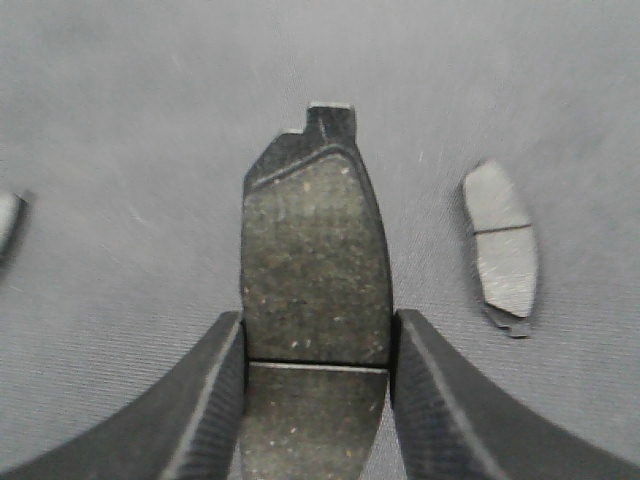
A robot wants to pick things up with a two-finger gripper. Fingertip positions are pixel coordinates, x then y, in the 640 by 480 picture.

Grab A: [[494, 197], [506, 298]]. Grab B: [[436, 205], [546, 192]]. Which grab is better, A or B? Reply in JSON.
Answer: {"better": "B", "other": "too_narrow"}

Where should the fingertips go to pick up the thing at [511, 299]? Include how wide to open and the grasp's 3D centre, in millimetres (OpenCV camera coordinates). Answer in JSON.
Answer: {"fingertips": [[452, 243], [549, 235]], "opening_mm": 58, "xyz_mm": [113, 10, 311]}

